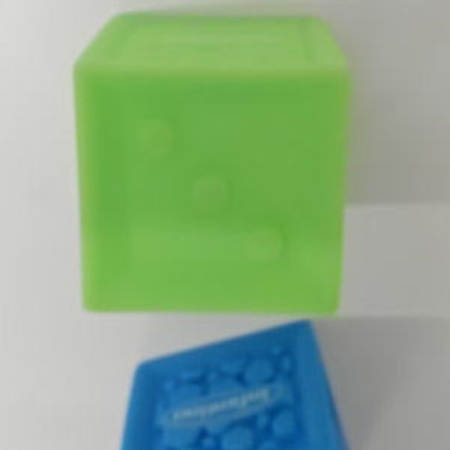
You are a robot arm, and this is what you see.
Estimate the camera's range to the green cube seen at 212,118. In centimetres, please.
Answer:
Around 14.8 centimeters.
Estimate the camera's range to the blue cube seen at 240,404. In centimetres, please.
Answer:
Around 19.5 centimeters.
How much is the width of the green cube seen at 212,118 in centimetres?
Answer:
Around 5.2 centimeters.
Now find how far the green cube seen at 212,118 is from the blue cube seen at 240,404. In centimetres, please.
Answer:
Around 8.8 centimeters.
